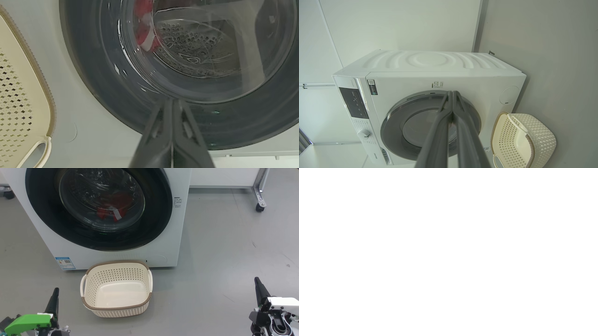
Find the depth of the surface at (134, 101). Reply in plain English.
Answer:
Approximately 450 mm.
Camera-to-surface at (7, 162) range? Reply in plain English.
Answer:
About 410 mm from the camera.
What's the range from the camera to the surface at (80, 44)? Reply in plain English.
Answer:
Somewhere near 404 mm.
So how far away from us is the surface at (134, 68) in this picture? Reply in plain English.
Answer:
Approximately 450 mm.
If I'm looking through this camera, how far away is the surface at (261, 64)? Reply in plain English.
Answer:
Its depth is about 407 mm.
